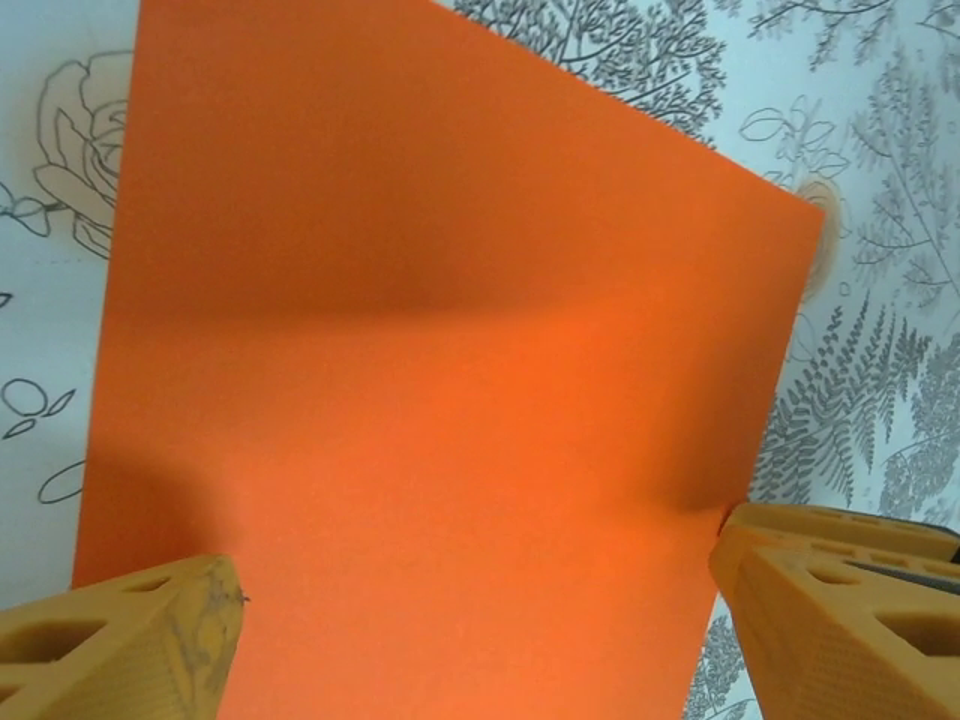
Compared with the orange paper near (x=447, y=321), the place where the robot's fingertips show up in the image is lower.
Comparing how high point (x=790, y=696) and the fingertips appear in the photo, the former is lower.
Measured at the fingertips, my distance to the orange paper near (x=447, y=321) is 4.9cm.
